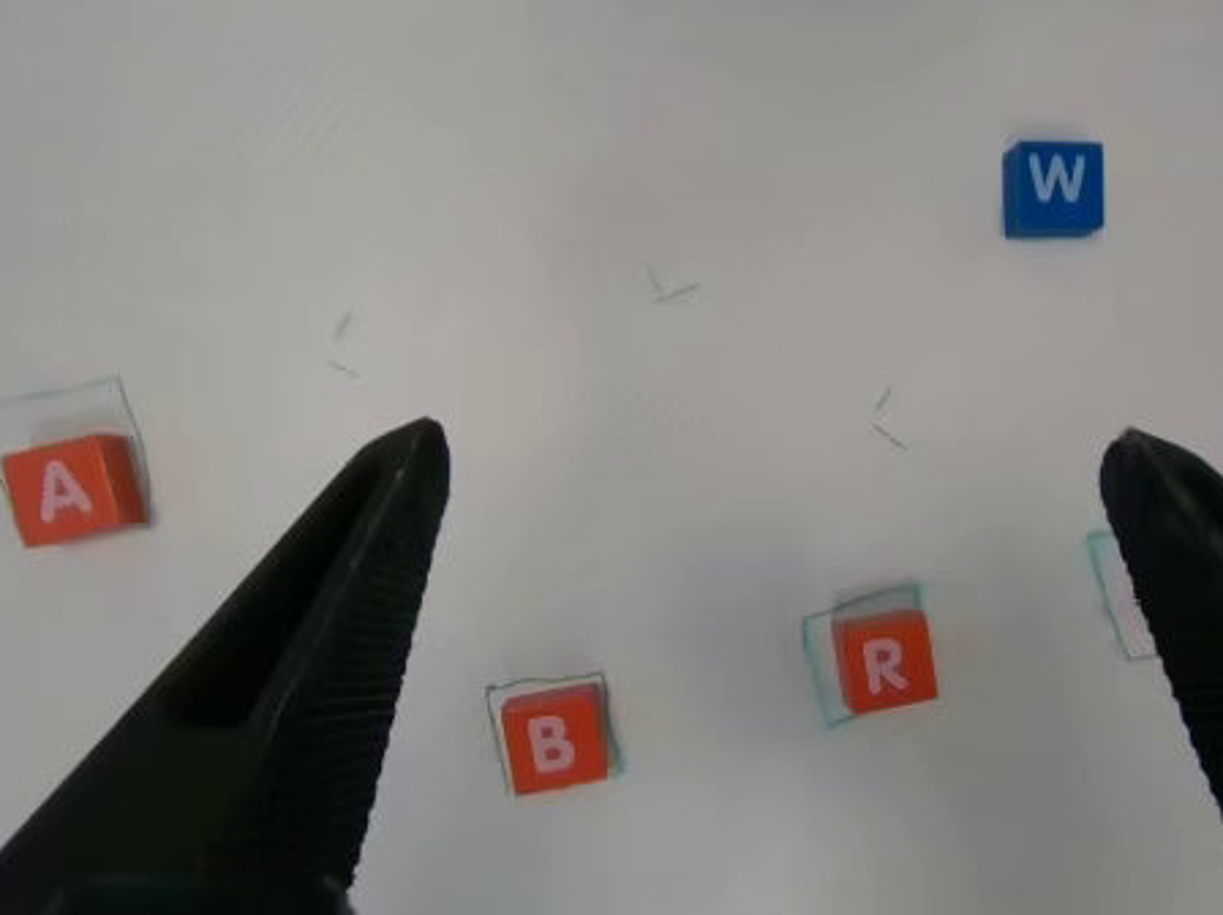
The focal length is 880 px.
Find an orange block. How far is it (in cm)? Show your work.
Position in the image: (72, 477)
Endpoints: (63, 441), (84, 534)
Size in the image = sqrt((84 - 63)^2 + (534 - 441)^2) = 95 px
Real size: about 2.9 cm
Distance from the camera = focal length * real size / size in the image = 880 * 2.9 / 95 = 26.9 cm
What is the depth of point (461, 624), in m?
0.293
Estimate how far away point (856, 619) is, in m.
0.300
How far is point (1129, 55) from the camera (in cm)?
31.3
